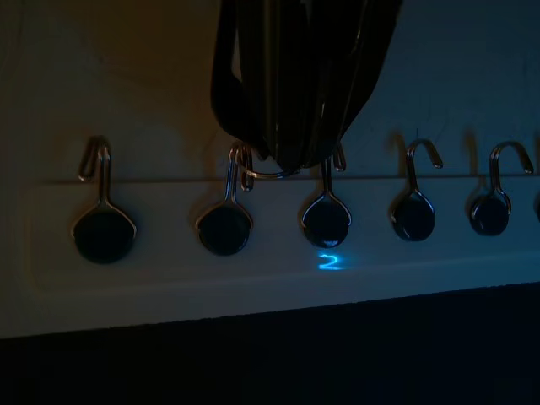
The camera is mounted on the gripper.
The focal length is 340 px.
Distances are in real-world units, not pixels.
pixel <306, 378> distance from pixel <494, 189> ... 12.7 cm.
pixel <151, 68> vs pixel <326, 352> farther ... Pixel <326, 352>.
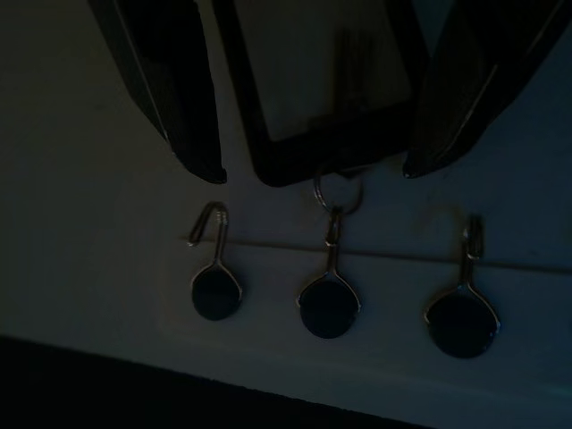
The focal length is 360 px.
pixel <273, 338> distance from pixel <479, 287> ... 7.2 cm.
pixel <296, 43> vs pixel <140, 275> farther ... Pixel <140, 275>.
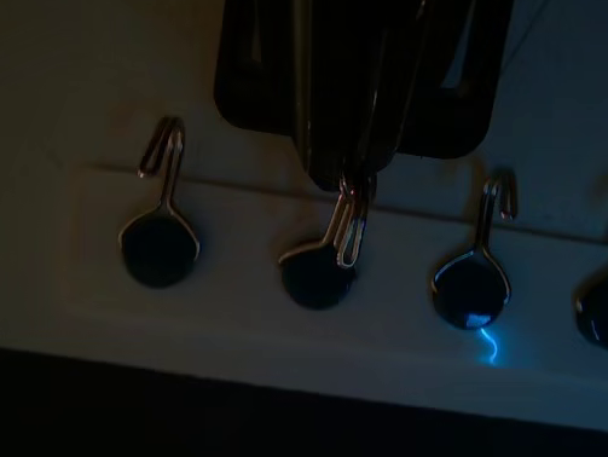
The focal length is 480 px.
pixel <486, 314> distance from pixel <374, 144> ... 7.2 cm.
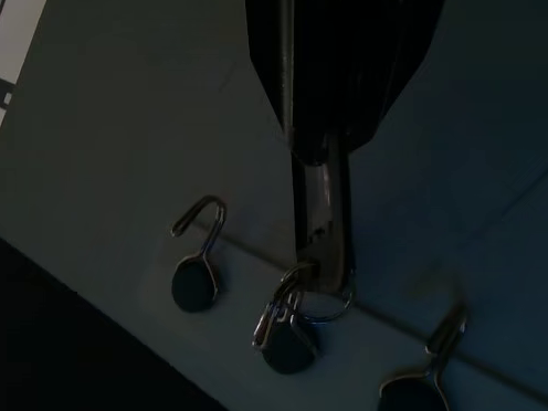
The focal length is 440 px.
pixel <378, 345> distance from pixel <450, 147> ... 6.1 cm.
